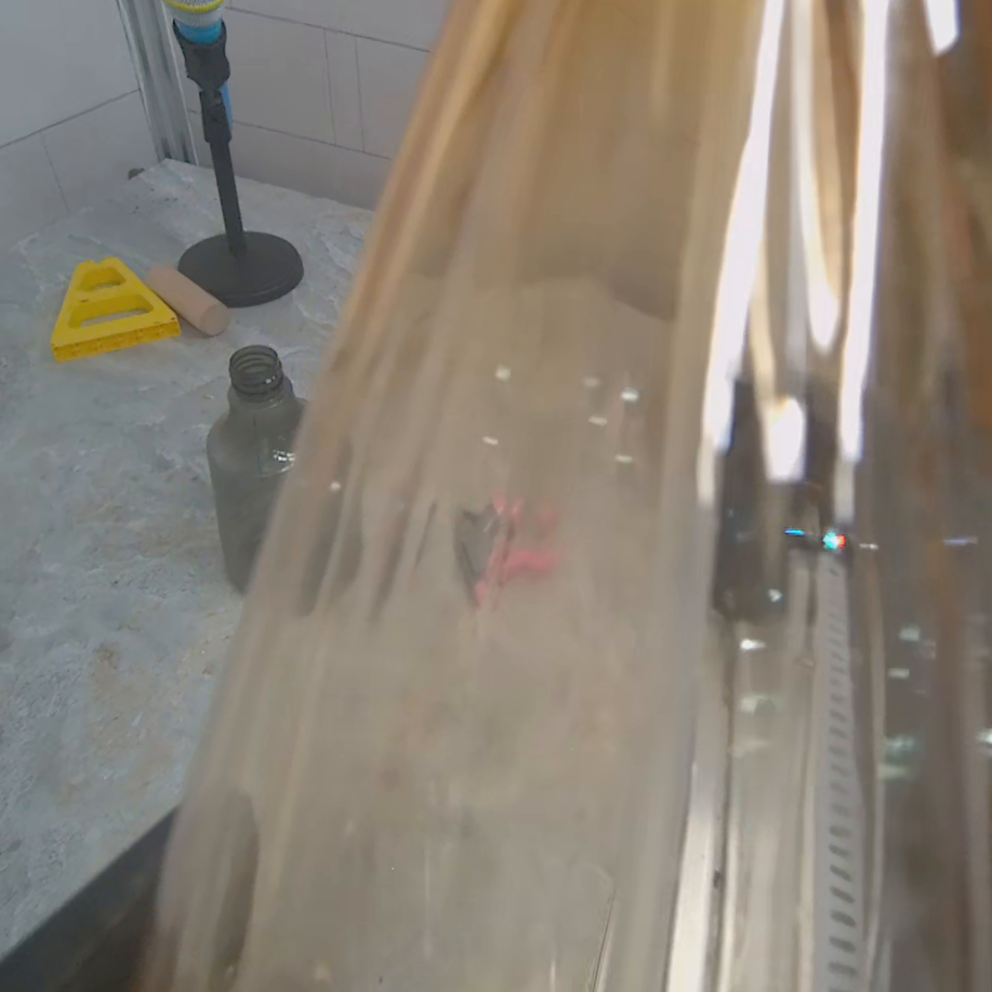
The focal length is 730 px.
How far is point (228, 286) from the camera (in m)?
0.691
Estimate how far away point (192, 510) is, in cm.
49.9
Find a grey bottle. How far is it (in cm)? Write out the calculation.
Position in the image: (250, 439)
Opposite edges: (221, 548), (277, 353)
Apparent size = √((277 − 221)² + (548 − 353)²) = 203 px
Physical size ≈ 12.7 cm
Depth = focal length × physical size ÷ apparent size = 730 × 12.7 ÷ 203 = 45.7 cm
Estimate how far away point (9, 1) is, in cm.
68.9
